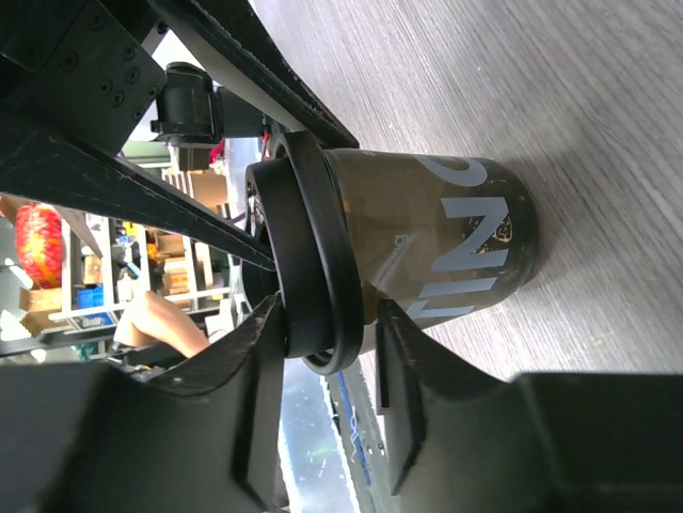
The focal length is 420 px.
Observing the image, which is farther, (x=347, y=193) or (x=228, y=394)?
(x=347, y=193)

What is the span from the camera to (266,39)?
0.125 metres

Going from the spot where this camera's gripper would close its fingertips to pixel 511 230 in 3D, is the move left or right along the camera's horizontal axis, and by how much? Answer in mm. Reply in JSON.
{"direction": "right", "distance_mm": 66}

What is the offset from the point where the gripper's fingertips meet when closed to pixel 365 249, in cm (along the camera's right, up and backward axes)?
(1.0, 2.0, 2.2)

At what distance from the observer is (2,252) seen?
3.539 metres

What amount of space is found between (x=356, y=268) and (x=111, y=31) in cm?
10.6

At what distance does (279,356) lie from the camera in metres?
0.119

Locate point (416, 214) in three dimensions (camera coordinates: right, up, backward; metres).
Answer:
(0.024, 0.014, -0.137)

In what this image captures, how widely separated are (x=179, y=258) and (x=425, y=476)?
4.272 meters

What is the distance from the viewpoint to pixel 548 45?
153 millimetres

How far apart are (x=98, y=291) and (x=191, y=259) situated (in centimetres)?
86.6

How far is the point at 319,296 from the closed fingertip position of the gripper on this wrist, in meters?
0.028

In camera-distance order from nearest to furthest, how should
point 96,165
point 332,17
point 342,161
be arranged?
point 96,165, point 342,161, point 332,17

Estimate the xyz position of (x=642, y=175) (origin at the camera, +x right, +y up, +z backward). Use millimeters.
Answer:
(93, 25, -128)

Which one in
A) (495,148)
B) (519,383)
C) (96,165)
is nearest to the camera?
(519,383)

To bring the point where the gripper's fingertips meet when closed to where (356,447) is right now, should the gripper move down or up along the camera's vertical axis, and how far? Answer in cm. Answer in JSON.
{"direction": "down", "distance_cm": 16.5}

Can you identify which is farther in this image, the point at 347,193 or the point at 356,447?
the point at 356,447

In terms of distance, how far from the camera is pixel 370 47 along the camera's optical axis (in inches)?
10.99

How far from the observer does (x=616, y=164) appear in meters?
0.135

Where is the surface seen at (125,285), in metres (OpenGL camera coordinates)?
(-2.029, -0.277, -3.871)

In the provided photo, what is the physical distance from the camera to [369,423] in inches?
14.47

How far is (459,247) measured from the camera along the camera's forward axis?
0.145 meters

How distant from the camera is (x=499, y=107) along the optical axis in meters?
0.179

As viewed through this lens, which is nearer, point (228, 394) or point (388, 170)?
point (228, 394)

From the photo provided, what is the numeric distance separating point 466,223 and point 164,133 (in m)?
0.411

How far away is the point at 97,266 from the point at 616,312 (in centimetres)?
443.6

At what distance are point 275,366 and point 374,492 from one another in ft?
1.054
